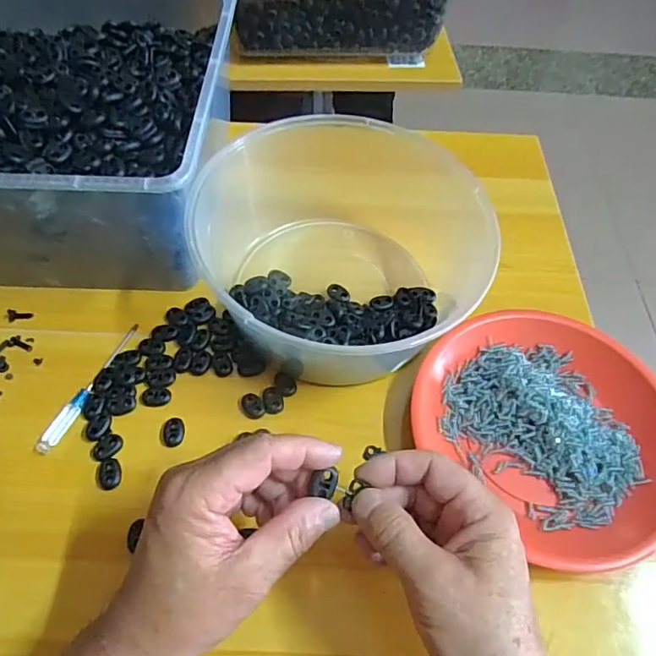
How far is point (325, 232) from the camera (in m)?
0.377
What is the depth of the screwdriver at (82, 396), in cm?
40.5
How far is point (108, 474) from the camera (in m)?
0.365
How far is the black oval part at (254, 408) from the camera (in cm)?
39.9
